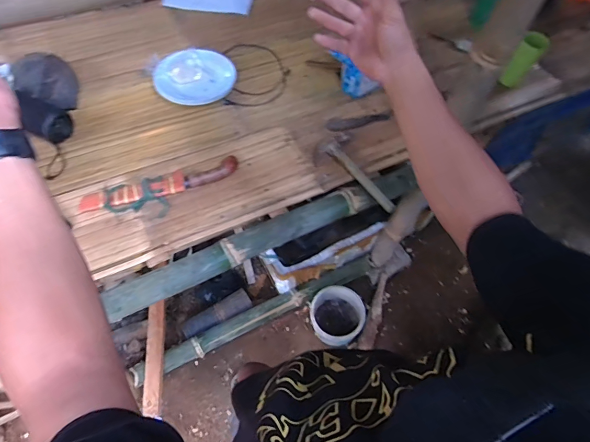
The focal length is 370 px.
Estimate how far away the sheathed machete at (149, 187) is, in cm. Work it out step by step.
Edges: (78, 210), (237, 168)
Physical span ≈ 39.3 cm
Span in the image = √((237 - 78)² + (210 - 168)²) = 164 px
Depth = focal length × physical span / span in the image = 370 × 39.3 / 164 = 88.7 cm
